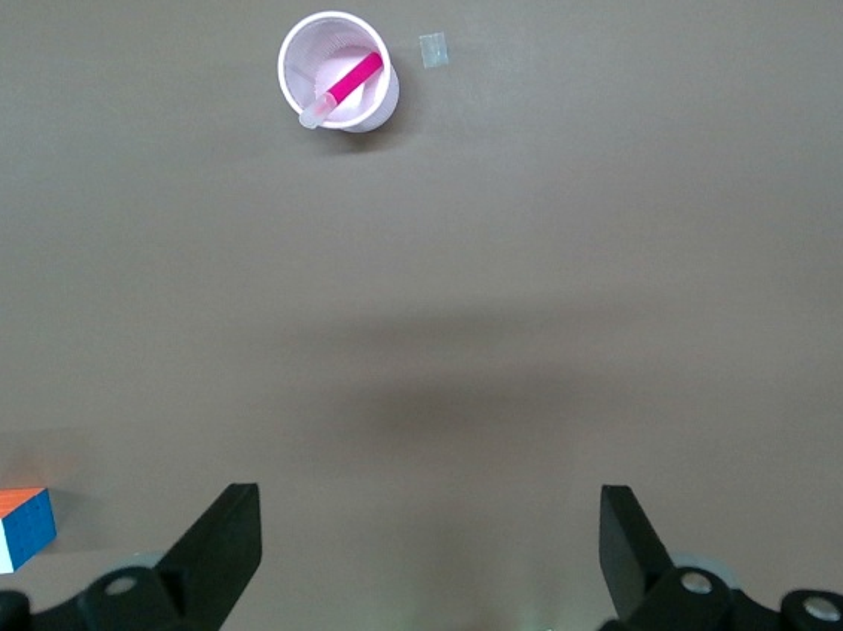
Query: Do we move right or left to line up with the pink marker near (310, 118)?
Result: left
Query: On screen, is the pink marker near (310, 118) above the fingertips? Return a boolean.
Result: True
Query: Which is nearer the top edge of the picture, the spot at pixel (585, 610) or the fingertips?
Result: The fingertips
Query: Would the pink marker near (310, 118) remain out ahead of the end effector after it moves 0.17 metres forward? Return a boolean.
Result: True
